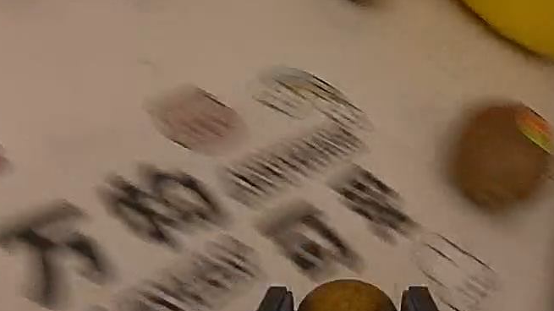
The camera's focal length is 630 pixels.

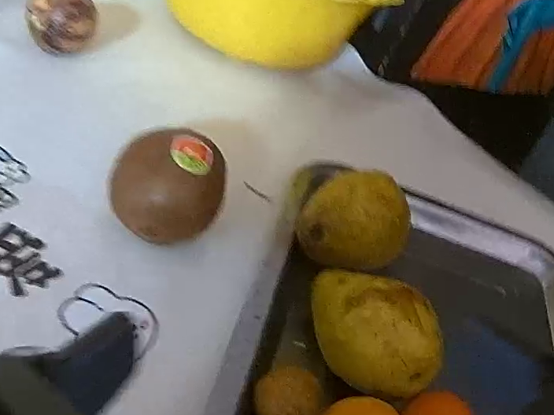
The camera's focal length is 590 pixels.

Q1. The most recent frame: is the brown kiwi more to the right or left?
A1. left

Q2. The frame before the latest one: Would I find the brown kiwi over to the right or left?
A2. right

